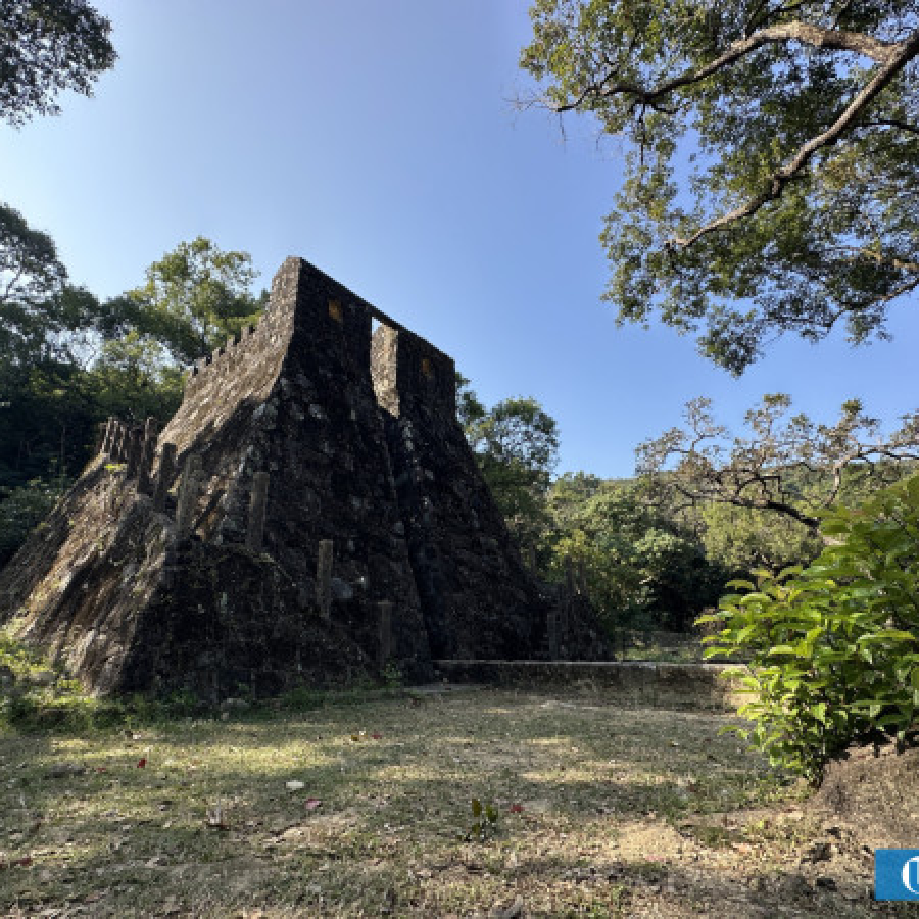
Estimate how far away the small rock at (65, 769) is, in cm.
381.4
